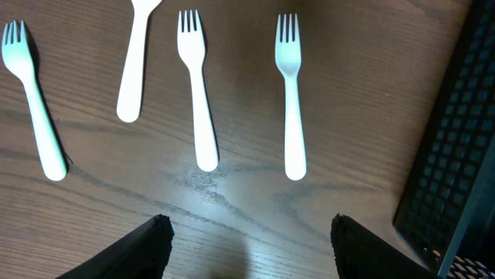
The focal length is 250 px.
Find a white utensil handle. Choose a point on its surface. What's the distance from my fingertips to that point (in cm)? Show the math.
Where the fingertips would meet: at (247, 229), depth ≈ 9.5 cm
White utensil handle: at (295, 138), depth ≈ 25.9 cm
Ahead = object depth - fingertip depth = 25.9 - 9.5 = 16.4 cm
Right of the fingertips ≈ 4.8 cm
Down from the fingertips ≈ -3.6 cm
Distance = √(ahead² + right² + down²) = √(16.4² + 4.8² + (-3.6)²) = 17.5 cm
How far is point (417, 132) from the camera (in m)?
0.261
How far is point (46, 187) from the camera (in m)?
0.265
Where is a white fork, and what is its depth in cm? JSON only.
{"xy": [16, 54], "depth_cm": 23.6}
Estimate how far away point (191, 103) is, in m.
0.254
